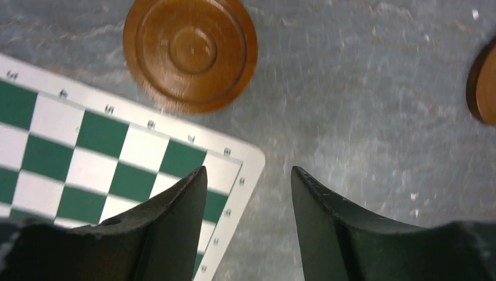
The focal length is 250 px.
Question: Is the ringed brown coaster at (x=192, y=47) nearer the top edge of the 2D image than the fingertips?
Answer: Yes

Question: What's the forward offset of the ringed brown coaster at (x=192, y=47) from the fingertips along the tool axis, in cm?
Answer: ~11.6 centimetres

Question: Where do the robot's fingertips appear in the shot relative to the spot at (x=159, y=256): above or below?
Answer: Above

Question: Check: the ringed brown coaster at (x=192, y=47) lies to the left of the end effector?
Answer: Yes

